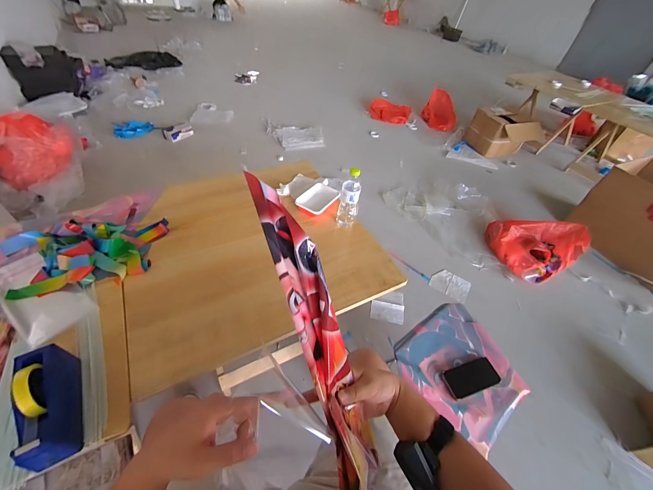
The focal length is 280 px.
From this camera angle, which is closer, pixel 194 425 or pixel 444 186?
pixel 194 425

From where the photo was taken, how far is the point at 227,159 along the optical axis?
252.8 centimetres

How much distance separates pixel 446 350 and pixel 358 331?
0.57m

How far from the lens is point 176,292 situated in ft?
2.76

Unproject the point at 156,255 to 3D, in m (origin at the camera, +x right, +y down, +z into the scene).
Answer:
(-0.559, 0.033, 0.933)

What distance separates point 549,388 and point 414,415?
1297mm

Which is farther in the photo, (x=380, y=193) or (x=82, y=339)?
(x=380, y=193)

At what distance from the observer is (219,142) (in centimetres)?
261.2

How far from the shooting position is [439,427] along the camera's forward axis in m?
0.46

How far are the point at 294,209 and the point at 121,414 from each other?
0.79m

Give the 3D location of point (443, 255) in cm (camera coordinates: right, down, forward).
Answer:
(74.7, 6.4, 182.1)

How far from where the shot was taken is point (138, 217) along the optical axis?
1061 mm

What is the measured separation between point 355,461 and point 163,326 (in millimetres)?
628

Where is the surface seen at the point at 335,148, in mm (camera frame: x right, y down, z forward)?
(73, -837, 2465)

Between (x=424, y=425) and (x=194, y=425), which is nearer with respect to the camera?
(x=194, y=425)

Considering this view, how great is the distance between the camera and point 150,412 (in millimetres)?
658

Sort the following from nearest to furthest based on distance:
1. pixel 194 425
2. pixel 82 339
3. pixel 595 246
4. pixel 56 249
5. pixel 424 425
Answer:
pixel 194 425, pixel 424 425, pixel 82 339, pixel 56 249, pixel 595 246

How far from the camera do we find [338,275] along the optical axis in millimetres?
984

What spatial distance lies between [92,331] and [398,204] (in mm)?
1817

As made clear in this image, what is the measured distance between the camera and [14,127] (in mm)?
1898

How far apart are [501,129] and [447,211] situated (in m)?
1.01

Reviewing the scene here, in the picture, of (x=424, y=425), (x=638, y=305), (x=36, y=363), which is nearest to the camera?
(x=424, y=425)

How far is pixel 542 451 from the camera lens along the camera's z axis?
4.358 feet
